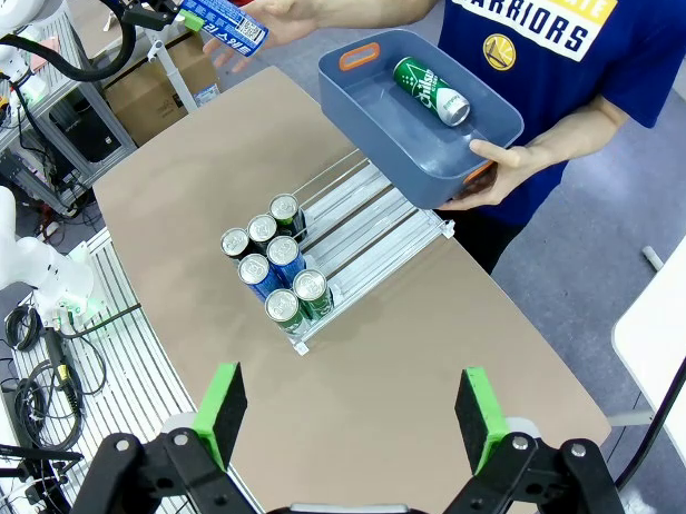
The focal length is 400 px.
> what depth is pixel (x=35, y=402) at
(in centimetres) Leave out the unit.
80.0
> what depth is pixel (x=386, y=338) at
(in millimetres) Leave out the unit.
708
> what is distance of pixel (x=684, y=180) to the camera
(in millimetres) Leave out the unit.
1775
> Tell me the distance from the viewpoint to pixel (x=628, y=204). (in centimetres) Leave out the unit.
175.5
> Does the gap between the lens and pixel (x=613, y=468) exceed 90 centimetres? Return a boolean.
True
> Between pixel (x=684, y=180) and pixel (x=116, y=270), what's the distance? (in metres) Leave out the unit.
2.857
